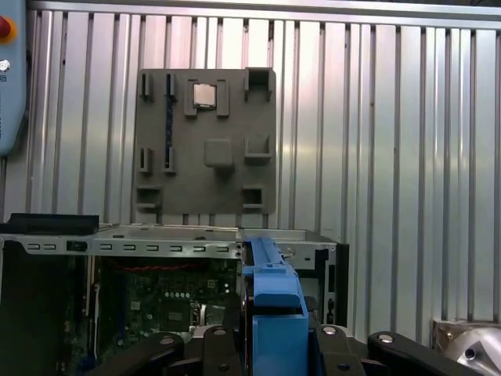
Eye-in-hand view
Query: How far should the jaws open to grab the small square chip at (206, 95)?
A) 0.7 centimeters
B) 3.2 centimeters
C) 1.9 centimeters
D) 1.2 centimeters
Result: B
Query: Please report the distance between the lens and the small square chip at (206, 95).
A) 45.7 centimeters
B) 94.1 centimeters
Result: A
